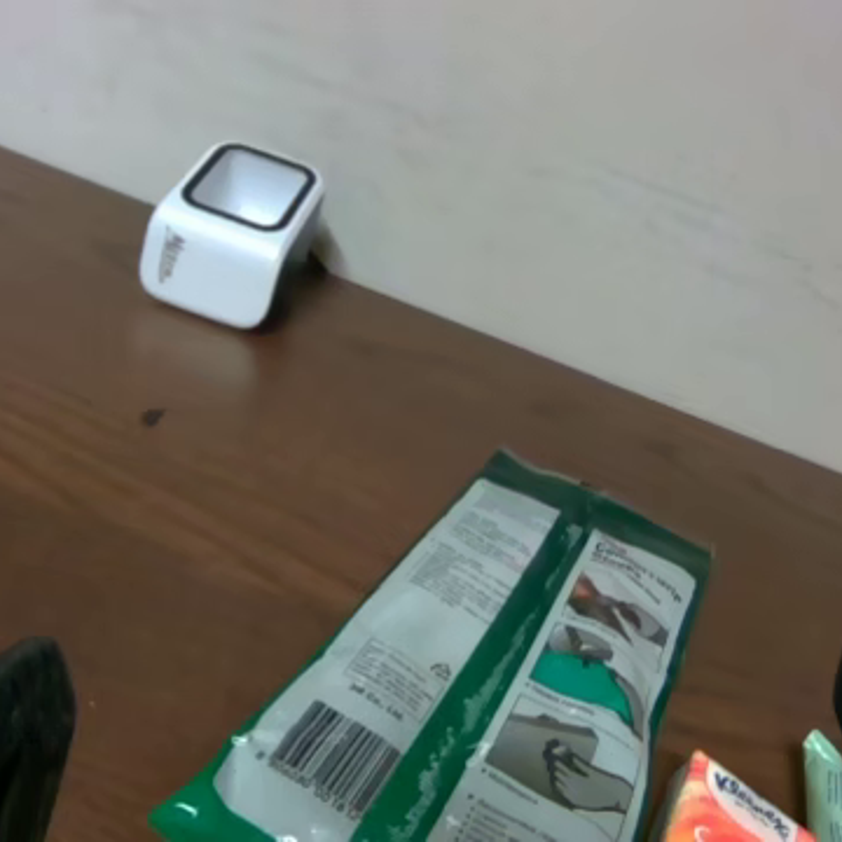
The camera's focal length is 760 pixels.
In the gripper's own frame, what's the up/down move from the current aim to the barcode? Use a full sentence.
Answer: To line the gripper up with the barcode in its own frame, it must move 13.7 cm down.
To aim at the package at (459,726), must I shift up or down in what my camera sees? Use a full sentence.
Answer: In the camera picture, the vertical way to aim at the package at (459,726) is down.
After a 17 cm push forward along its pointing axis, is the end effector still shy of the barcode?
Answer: No.
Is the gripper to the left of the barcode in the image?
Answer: No.
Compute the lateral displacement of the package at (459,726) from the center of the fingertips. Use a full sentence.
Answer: Measured sideways from the fingers, the position of the package at (459,726) is 0.6 cm to the right.
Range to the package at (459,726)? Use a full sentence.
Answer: From the viewpoint of this photo, the package at (459,726) is 27.8 cm away.
